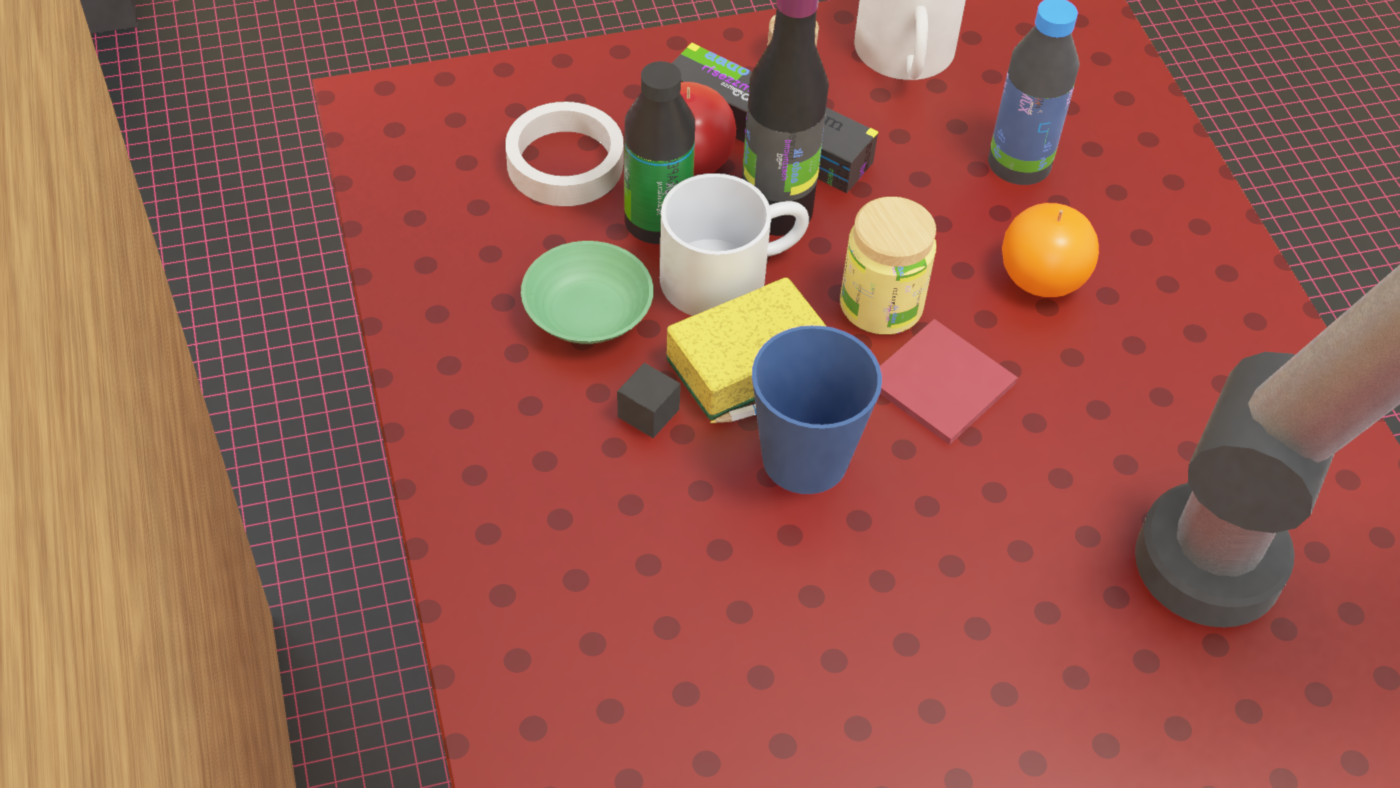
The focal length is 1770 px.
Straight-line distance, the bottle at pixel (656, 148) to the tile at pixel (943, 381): 0.28 m.
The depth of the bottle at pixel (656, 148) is 1.33 m.
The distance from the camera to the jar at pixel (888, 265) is 1.30 m.
